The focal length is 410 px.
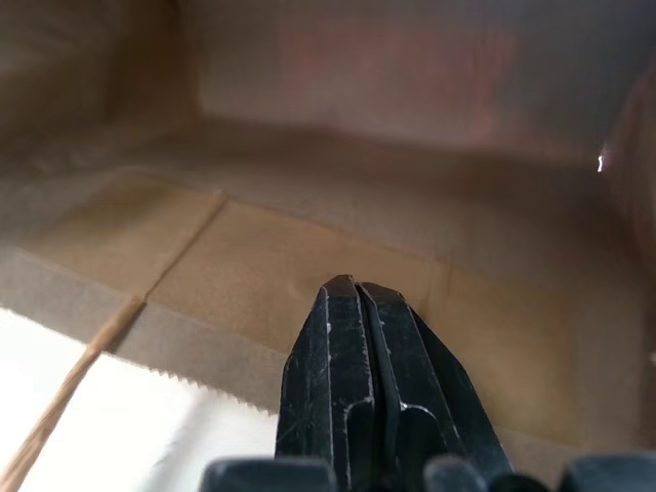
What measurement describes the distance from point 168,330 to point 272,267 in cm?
3.6

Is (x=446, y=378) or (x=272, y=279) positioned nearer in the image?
(x=446, y=378)

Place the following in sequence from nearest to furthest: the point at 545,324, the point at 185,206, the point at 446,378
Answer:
the point at 446,378 → the point at 545,324 → the point at 185,206

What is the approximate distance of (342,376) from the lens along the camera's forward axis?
0.063m

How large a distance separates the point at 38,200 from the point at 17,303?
6.1cm

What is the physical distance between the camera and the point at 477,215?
0.499ft

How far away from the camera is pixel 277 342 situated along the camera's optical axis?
0.347ft

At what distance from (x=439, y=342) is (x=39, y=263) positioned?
0.130m

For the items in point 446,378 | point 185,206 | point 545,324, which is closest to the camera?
point 446,378

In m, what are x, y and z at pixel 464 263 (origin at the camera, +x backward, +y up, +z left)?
(-0.129, -0.006, -0.045)

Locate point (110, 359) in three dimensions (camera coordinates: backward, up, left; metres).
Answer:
(-0.107, -0.030, 0.057)

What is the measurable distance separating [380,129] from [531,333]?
0.474 feet

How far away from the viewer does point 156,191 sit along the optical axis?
170 mm

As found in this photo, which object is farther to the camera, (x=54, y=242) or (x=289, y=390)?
(x=54, y=242)

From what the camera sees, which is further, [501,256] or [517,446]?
[501,256]

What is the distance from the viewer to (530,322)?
11.0cm

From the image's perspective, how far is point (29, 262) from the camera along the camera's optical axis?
13.3 cm

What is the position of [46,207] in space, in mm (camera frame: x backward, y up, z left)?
(-159, 15, 109)

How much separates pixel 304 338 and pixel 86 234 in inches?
4.32

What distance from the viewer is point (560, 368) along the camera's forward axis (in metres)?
0.098

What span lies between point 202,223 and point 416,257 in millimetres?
78

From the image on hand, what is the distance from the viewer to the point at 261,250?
0.136 m

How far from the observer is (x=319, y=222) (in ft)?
0.487
